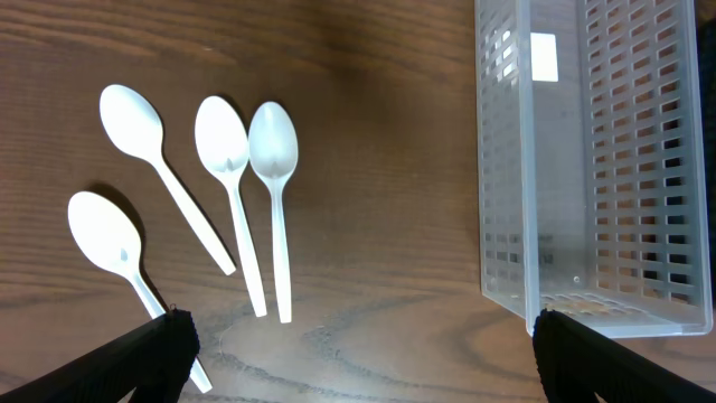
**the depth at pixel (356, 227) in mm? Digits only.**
297

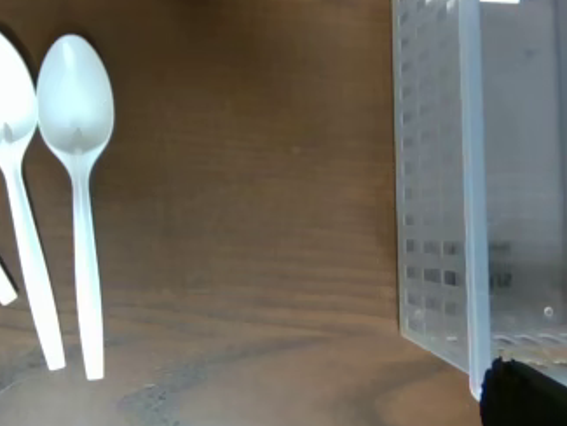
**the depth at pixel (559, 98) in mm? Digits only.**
351

